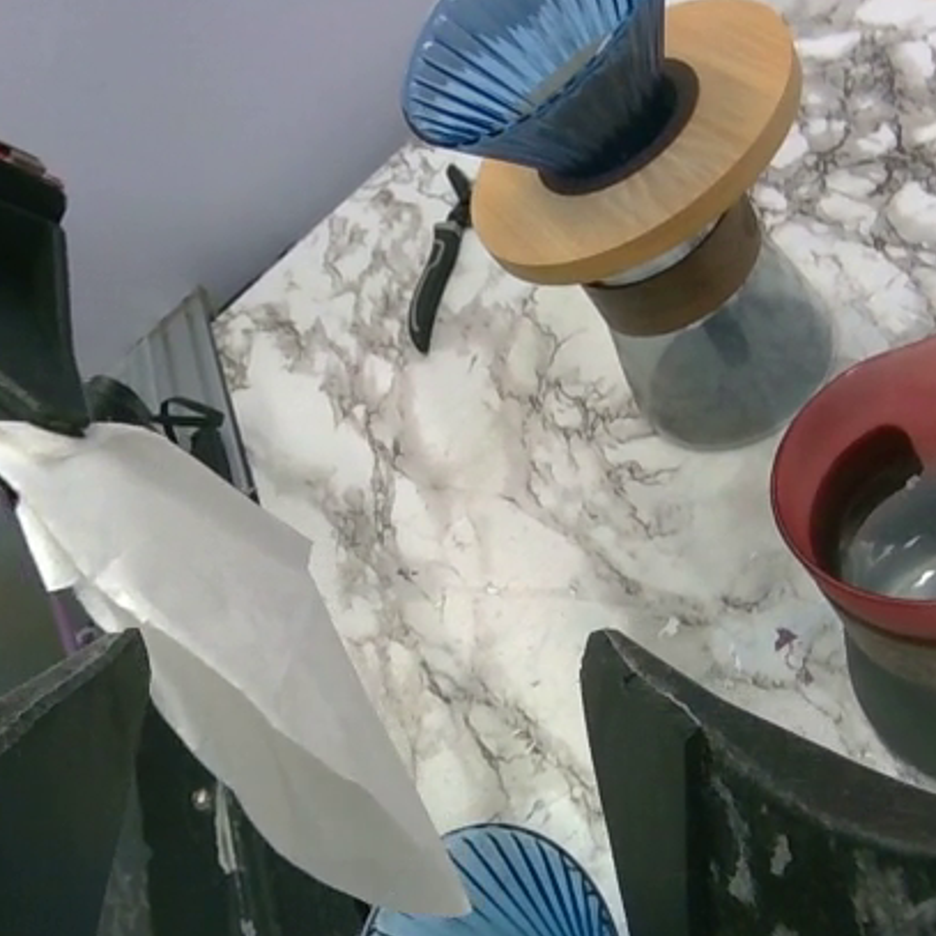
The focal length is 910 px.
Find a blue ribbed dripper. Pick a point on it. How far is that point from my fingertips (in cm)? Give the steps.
Where the fingertips would meet: at (360, 651), depth ≈ 14.9 cm
Blue ribbed dripper: at (534, 67), depth ≈ 31.7 cm
Ahead = object depth − fingertip depth = 31.7 − 14.9 = 16.8 cm
Right of the fingertips ≈ 5.5 cm
Down from the fingertips ≈ -18.4 cm
Straight-line distance = √(ahead² + right² + down²) = √(16.8² + 5.5² + (-18.4)²) = 25.5 cm
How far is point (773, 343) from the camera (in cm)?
36.5
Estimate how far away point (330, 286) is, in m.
0.670
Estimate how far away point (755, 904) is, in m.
0.077
